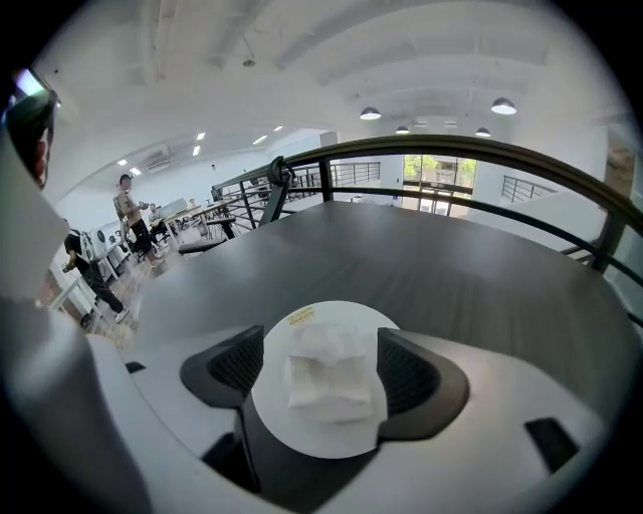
Along the viewing direction, how far away is the surface at [297, 273]? Reply in plain English.
=> The depth of the surface at [297, 273] is 290 mm.
which one closer to camera, the surface at [299, 122] or the surface at [439, 225]? Reply in plain English.
=> Comparing the surface at [299, 122] and the surface at [439, 225], the smaller distance from the camera belongs to the surface at [439, 225].
In this image, which is closer: the surface at [315, 123] or the surface at [271, 306]? Reply in plain English.
=> Comparing the surface at [315, 123] with the surface at [271, 306], the nearer to the camera is the surface at [271, 306].
